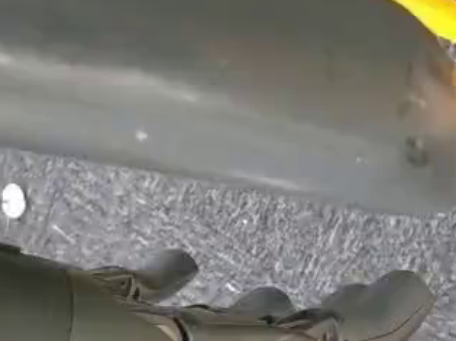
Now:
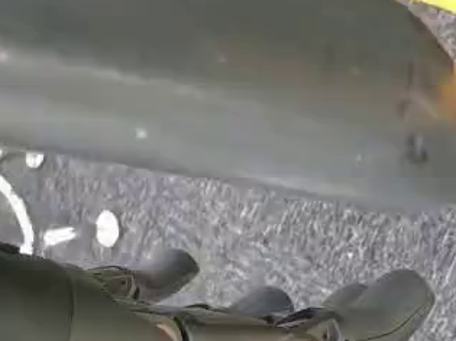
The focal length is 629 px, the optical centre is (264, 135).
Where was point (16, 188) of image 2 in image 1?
out of view
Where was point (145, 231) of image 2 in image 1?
[51, 203]
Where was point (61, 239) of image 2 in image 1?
out of view
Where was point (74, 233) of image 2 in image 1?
out of view
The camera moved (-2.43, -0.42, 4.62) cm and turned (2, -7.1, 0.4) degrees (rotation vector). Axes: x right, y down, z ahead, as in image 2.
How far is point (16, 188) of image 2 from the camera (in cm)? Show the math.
In image 1: out of view, so can't triangulate
Depth by eye ≈ 104.5 cm
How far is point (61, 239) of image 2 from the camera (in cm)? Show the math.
In image 1: out of view, so can't triangulate
Depth by eye ≈ 97.6 cm
